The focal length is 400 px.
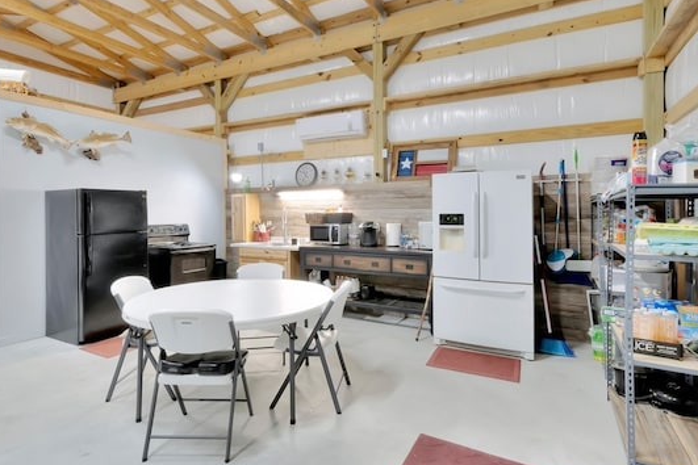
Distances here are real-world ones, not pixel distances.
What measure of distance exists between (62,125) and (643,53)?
19.5 ft

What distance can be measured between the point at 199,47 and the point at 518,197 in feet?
16.4

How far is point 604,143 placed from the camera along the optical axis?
408 centimetres

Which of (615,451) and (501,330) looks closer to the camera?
(615,451)

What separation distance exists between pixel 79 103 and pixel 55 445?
673cm

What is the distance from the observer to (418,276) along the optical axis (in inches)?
167

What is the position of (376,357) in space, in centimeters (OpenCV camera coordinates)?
(25, 114, 359)

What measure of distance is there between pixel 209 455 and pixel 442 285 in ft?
8.42

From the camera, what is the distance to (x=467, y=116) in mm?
4706

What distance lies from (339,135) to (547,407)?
3.93m

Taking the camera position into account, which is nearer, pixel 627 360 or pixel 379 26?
pixel 627 360

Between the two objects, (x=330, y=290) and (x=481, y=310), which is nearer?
(x=330, y=290)

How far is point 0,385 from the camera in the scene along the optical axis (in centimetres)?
297

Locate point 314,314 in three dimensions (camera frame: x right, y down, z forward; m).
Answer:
(-0.21, 0.51, 2.44)

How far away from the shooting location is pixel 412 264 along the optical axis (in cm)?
431

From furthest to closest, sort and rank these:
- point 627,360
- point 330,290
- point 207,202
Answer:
point 207,202
point 330,290
point 627,360

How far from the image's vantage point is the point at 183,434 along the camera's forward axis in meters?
2.33

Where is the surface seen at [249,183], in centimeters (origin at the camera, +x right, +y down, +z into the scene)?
(-154, -75, 623)

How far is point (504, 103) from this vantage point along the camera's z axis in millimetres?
4513

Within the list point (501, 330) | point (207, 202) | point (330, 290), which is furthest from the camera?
point (207, 202)

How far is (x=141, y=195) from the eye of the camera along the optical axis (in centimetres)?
450

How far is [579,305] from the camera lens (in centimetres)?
411

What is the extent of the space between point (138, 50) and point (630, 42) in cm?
621
